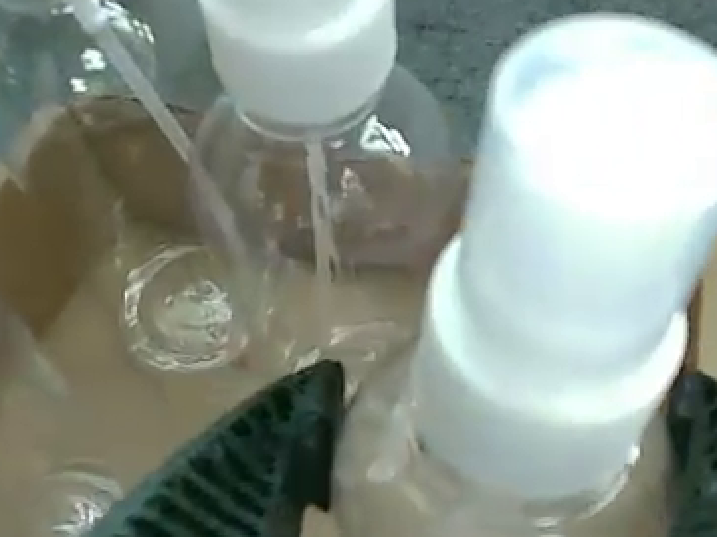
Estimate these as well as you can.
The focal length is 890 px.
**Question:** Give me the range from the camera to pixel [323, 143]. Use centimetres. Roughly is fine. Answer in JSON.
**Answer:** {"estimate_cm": 12}

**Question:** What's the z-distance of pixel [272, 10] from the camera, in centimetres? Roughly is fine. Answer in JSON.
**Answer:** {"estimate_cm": 9}

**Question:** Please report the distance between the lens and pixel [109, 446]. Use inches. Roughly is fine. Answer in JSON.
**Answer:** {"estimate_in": 8}

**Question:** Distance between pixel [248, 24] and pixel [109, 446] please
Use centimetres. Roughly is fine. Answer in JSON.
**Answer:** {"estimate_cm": 13}

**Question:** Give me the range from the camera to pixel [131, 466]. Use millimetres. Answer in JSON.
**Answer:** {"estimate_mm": 198}

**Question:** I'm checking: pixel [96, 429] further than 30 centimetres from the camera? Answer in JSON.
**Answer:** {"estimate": false}

